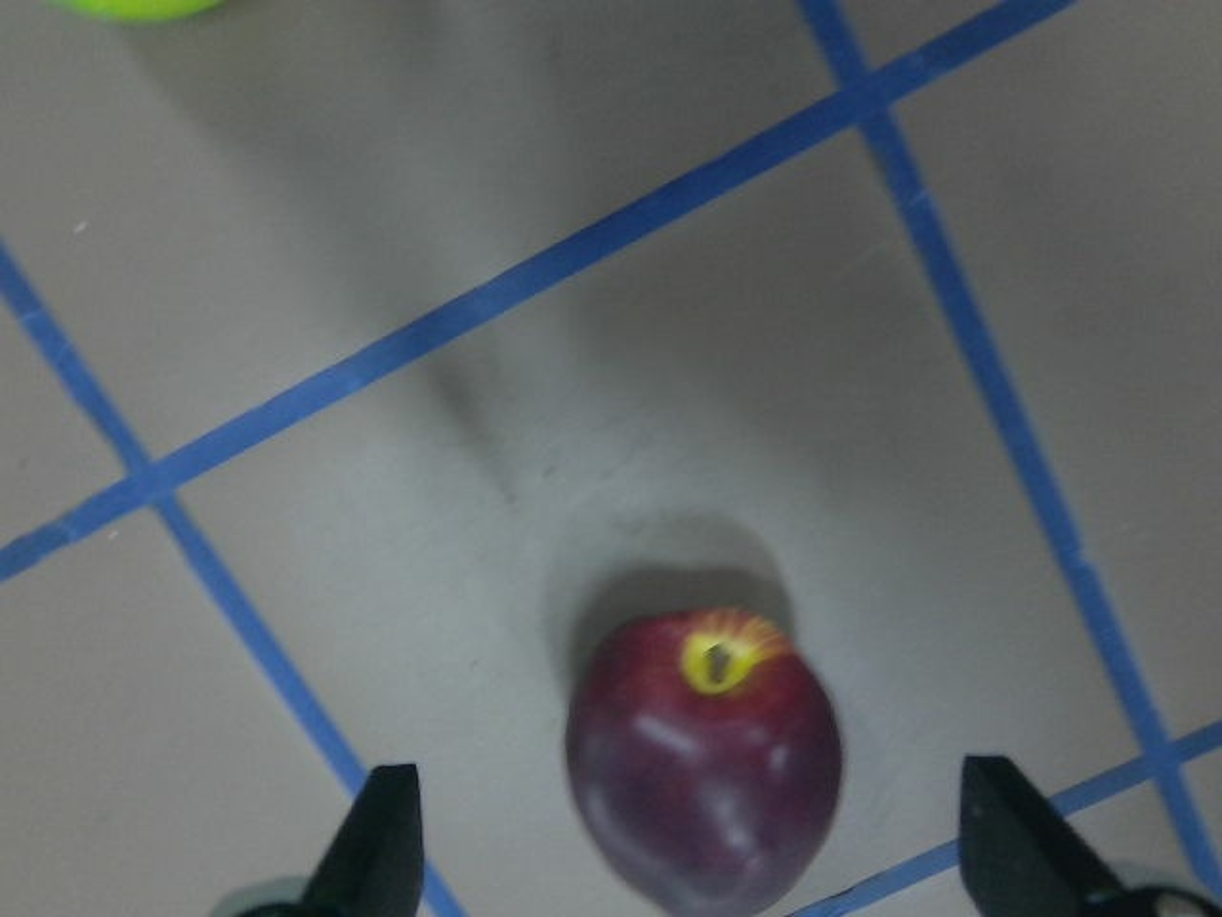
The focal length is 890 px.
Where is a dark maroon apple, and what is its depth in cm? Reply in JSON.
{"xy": [701, 744], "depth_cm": 23.6}
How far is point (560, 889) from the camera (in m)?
0.314
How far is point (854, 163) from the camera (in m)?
0.250
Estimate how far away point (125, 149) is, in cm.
24.6
